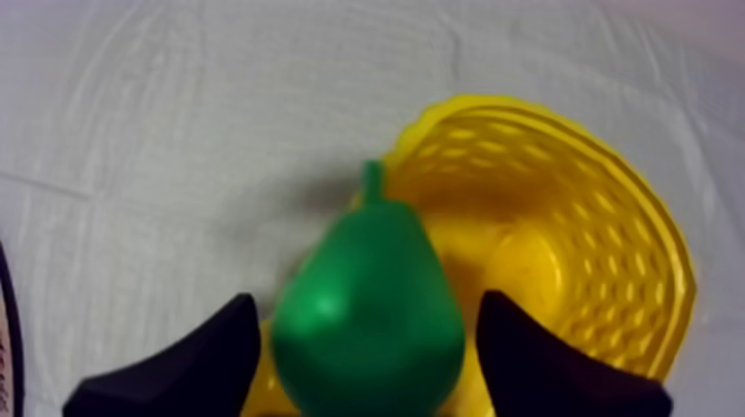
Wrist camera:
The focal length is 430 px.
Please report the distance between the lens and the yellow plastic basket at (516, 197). About 0.249 m
